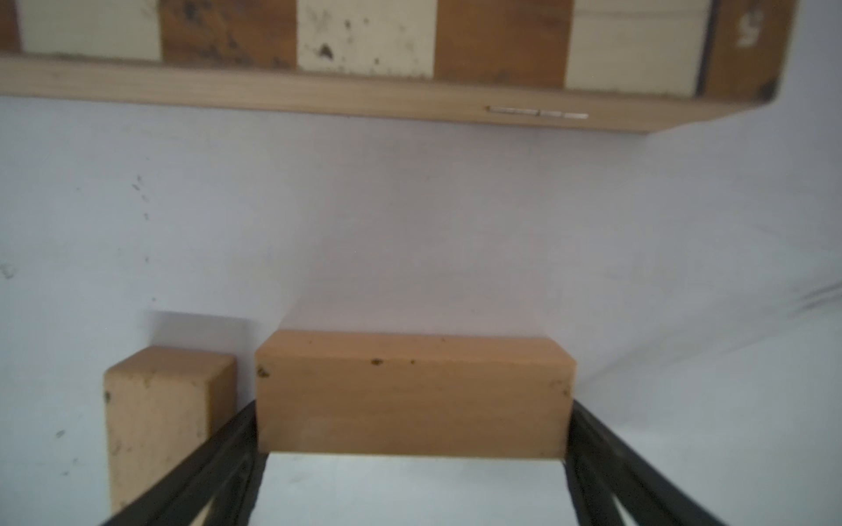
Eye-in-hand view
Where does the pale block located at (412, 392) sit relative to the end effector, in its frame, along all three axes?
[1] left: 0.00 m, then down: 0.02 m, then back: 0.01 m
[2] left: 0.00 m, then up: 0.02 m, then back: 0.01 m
[2]
